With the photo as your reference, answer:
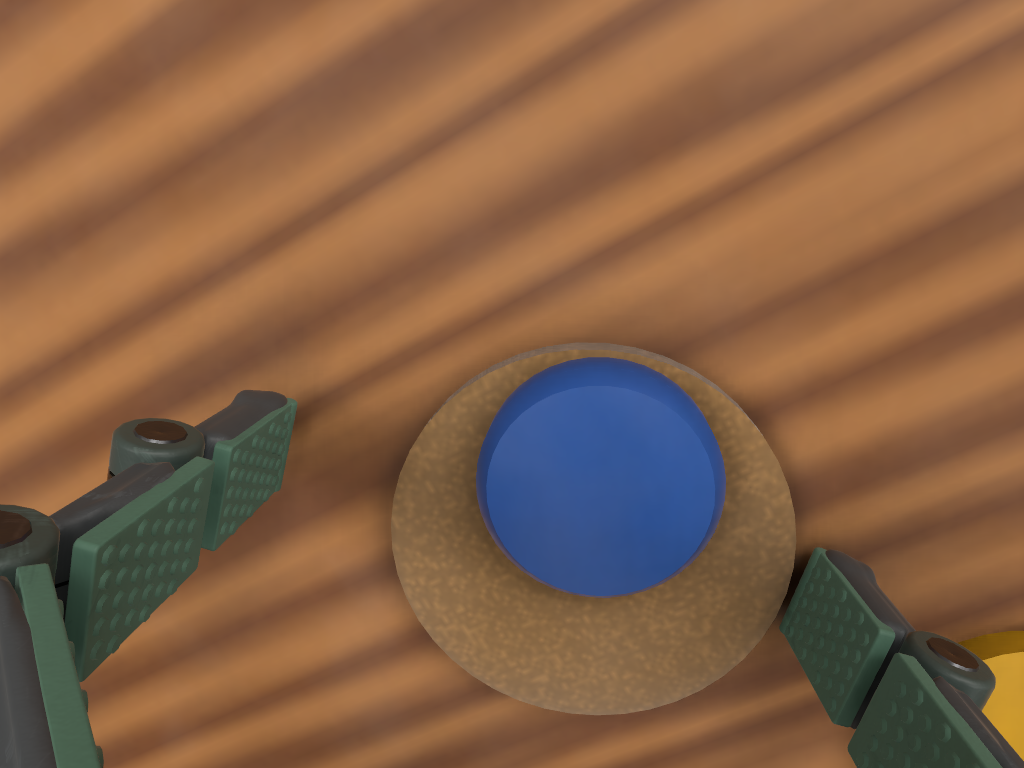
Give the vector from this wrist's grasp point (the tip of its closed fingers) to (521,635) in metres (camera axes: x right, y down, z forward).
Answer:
(-0.005, 0.032, 0.012)

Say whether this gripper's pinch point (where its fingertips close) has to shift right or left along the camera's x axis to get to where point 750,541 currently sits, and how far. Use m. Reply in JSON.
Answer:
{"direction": "right", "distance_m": 0.050}

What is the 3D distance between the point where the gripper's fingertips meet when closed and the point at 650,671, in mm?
50

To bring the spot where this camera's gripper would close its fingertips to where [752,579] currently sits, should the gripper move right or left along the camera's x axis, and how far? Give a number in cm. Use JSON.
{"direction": "right", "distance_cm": 5.1}

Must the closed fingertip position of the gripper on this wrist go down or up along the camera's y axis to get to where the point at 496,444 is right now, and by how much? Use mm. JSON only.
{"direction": "up", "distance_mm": 21}

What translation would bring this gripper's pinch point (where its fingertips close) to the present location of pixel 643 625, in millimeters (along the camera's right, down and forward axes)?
(26, 27, 7)

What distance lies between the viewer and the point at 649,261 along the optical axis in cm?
16.1

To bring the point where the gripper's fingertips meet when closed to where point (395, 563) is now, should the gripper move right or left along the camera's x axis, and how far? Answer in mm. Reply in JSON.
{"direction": "left", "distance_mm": 38}

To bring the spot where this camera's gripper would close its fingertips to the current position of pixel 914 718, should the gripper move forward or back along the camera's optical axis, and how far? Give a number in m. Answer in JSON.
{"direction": "back", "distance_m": 0.046}

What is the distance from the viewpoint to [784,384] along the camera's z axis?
0.165 metres

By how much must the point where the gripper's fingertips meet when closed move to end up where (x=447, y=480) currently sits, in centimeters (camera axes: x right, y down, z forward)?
(-2.4, -1.0, 0.3)

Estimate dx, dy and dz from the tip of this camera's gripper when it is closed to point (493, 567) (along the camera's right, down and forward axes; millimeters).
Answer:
(-12, 13, 7)

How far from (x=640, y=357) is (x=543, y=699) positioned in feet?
0.315

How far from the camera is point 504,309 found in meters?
0.168

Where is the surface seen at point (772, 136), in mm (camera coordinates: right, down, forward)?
(57, -54, 151)

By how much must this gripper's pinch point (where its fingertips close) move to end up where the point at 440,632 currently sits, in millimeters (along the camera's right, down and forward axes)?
(-27, 32, 14)

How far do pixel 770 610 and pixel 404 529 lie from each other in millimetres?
93

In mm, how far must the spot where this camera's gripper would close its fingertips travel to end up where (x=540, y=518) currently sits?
16

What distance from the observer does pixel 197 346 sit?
0.179m

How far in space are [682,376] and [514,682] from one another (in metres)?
0.093
